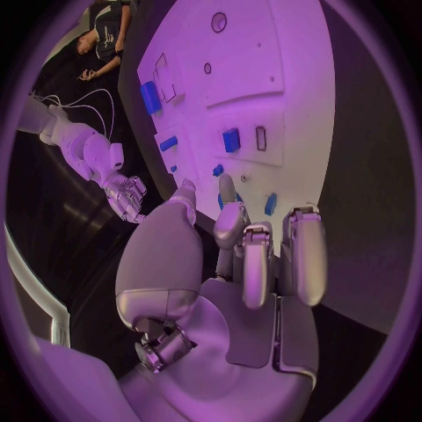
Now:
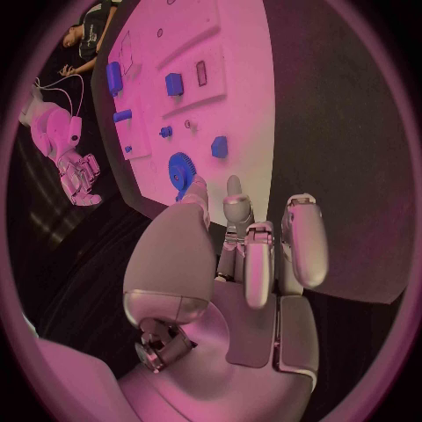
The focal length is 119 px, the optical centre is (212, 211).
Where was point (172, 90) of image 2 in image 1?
[231, 148]
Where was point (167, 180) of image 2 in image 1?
[215, 203]
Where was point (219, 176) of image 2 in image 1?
[266, 218]
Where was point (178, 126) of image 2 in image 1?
[230, 168]
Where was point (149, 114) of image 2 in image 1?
[198, 146]
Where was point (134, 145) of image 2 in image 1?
[181, 167]
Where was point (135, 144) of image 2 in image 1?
[182, 167]
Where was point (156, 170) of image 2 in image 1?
[204, 192]
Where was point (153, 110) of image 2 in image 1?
[202, 144]
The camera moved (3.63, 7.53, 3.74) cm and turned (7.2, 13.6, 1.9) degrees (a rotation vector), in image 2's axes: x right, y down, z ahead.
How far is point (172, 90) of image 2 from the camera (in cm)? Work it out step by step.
In image 1: (231, 148)
Lens distortion: too large to triangulate
Depth ≈ 11.4 cm
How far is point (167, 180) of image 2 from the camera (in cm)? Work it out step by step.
In image 1: (215, 203)
Lens distortion: too large to triangulate
Depth ≈ 24.8 cm
